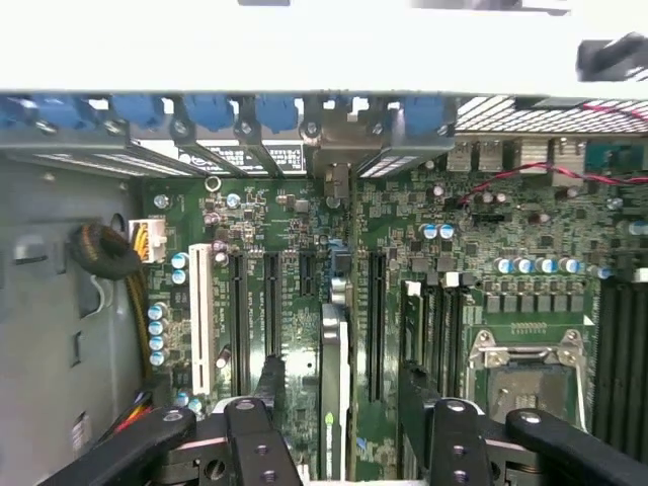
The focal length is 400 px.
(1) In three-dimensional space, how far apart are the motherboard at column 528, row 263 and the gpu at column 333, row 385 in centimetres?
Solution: 14.4 cm
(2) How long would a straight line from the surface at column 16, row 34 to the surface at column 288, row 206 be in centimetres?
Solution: 16.0 cm
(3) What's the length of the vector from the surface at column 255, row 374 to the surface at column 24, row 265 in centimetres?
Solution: 13.7 cm
